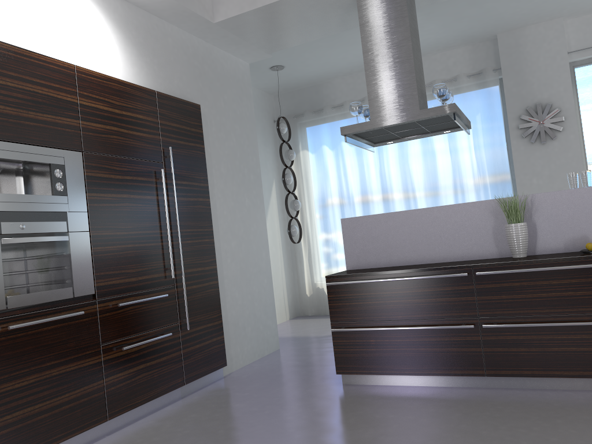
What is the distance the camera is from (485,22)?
20.1 feet

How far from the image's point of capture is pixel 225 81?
17.3 ft

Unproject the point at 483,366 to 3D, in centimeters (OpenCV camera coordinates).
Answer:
(127, 98, 348)

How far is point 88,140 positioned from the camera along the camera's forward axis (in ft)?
11.5

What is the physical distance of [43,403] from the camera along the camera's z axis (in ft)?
9.77

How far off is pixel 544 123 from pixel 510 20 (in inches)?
51.1

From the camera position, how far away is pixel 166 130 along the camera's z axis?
4262 mm

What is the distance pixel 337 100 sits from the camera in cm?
766

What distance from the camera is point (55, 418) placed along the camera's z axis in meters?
3.04

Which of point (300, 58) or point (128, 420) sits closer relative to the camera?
point (128, 420)

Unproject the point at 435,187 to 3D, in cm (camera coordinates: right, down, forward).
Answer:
(190, -48, 698)

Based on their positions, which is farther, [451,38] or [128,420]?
[451,38]

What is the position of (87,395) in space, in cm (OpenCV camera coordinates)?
(-133, 110, 326)

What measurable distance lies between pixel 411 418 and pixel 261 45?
152 inches

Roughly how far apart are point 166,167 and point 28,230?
1.38 metres

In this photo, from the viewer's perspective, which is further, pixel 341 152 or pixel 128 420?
pixel 341 152

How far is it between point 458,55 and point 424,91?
113 inches

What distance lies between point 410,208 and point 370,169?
82 cm

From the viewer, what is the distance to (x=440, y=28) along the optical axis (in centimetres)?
613

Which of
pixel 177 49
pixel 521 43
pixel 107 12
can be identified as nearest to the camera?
pixel 107 12

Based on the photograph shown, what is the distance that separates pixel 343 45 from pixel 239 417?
463 cm

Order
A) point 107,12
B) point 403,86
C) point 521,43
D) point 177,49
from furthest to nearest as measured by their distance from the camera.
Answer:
1. point 521,43
2. point 177,49
3. point 403,86
4. point 107,12

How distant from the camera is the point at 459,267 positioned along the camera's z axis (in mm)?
3541
